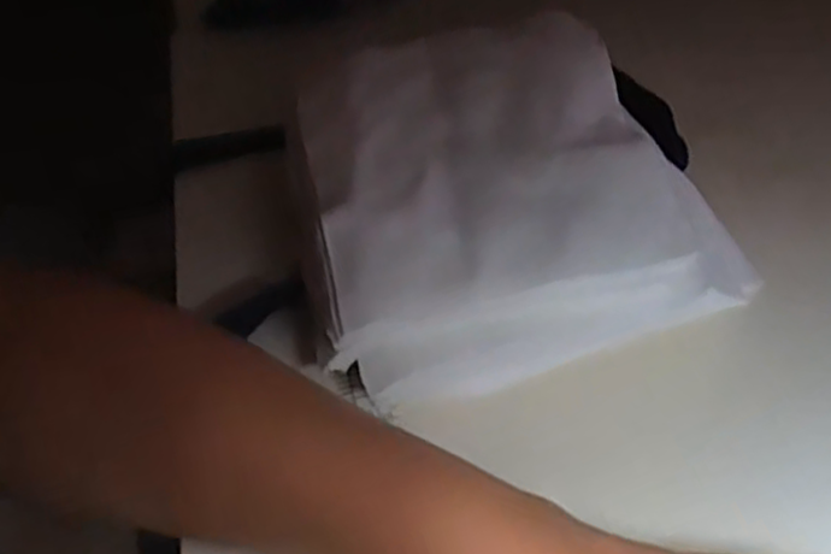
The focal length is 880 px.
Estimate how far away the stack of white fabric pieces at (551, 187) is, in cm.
40.2
